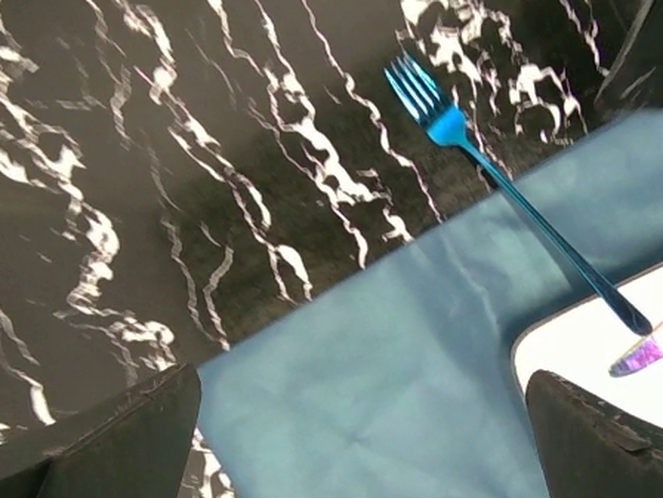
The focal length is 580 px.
gripper pushed 40 centimeters where it points... still short of the fork seen at 416,88? Answer: No
Do we move right or left to line up with the fork seen at 416,88? Answer: My answer: right.
